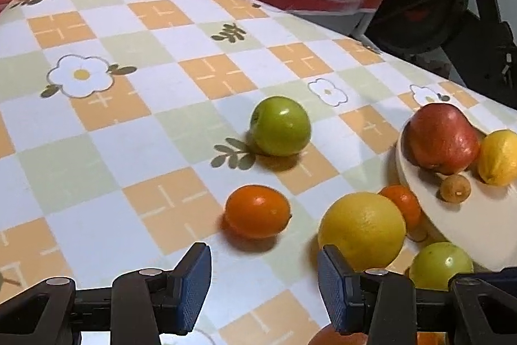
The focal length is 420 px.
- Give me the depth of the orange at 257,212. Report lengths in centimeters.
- About 25.9 centimeters.
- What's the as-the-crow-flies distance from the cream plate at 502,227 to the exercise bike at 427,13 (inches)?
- approx 46.4 inches
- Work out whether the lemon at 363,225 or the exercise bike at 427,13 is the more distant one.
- My answer is the exercise bike.
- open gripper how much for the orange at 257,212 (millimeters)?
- My estimate is 42 millimeters.
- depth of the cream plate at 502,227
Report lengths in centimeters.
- I'd estimate 36.9 centimeters.
